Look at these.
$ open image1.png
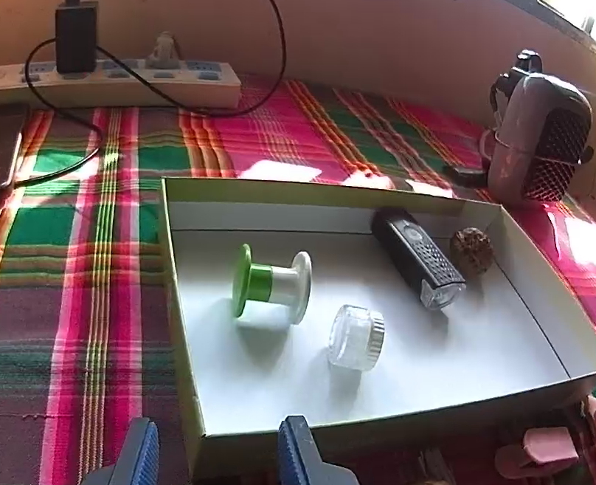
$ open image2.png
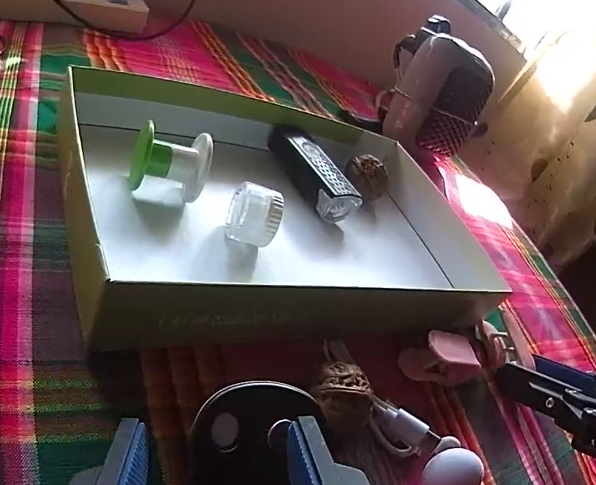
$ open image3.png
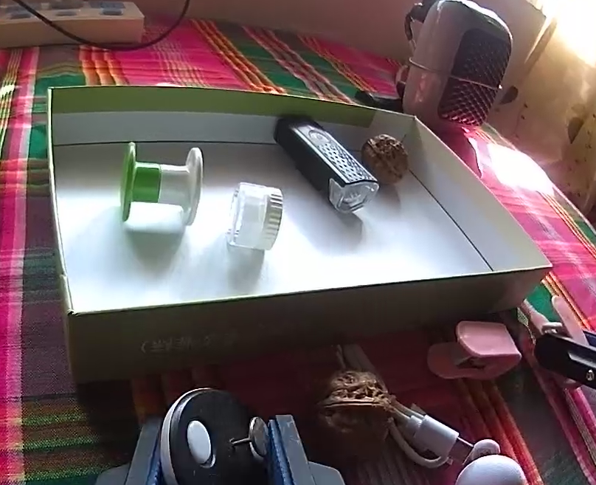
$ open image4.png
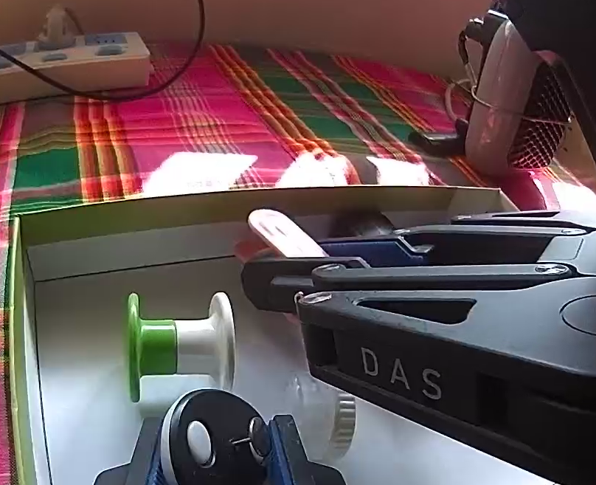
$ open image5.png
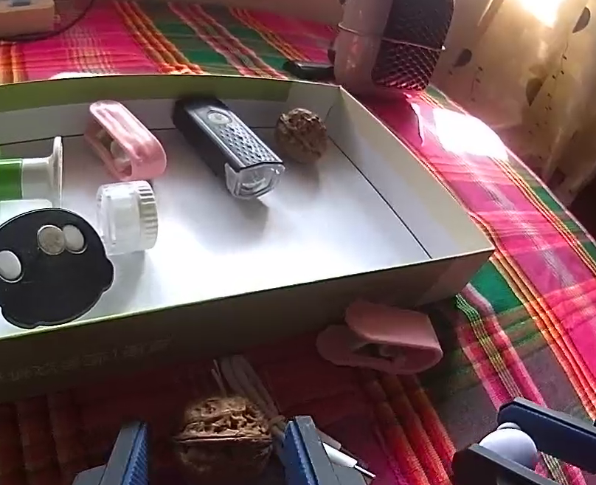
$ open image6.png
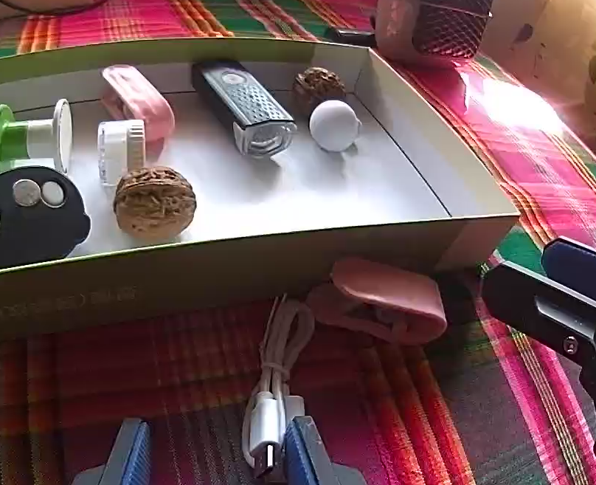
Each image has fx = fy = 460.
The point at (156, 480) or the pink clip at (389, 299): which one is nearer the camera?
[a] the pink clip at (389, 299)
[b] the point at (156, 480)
[b] the point at (156, 480)
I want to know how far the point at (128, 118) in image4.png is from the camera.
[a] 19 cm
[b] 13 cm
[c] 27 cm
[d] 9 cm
[c] 27 cm
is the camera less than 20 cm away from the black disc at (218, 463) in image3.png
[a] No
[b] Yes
[b] Yes
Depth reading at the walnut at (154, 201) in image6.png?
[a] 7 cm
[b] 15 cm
[b] 15 cm
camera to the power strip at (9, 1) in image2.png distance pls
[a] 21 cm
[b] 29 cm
[b] 29 cm
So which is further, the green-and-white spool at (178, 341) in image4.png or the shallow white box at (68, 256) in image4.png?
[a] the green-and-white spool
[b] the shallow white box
[b] the shallow white box
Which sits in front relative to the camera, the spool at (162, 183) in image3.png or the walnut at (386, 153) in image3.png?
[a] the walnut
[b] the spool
[b] the spool
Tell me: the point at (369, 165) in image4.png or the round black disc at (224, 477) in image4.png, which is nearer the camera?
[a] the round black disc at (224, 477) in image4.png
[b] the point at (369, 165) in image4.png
[a] the round black disc at (224, 477) in image4.png
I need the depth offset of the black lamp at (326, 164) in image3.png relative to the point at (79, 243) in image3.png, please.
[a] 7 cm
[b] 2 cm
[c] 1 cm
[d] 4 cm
[a] 7 cm
